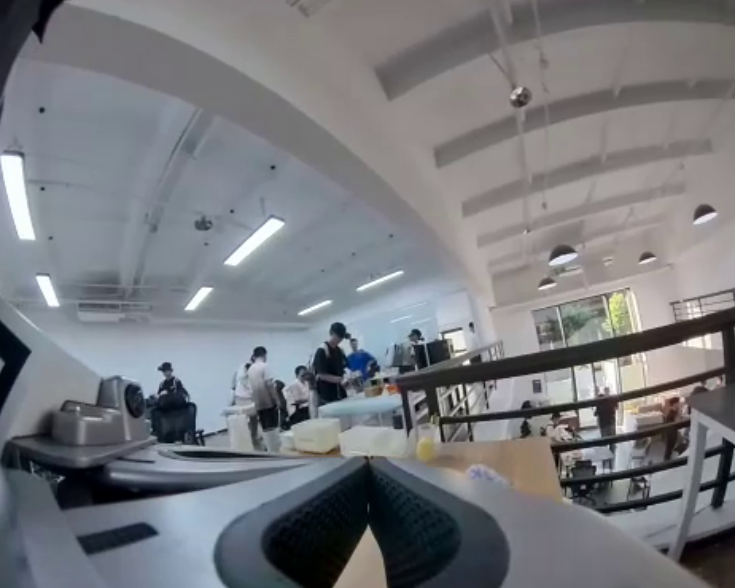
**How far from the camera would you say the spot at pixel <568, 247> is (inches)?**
roughly 130.6 inches

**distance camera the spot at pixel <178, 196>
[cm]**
roughly 275.0 centimeters

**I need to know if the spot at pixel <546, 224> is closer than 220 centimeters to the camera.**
no

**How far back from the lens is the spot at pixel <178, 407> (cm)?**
roughly 203.9 centimeters

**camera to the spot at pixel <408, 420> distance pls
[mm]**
roughly 1112 millimeters

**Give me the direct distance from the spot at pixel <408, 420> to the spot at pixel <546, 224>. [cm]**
roughly 571.1 centimeters

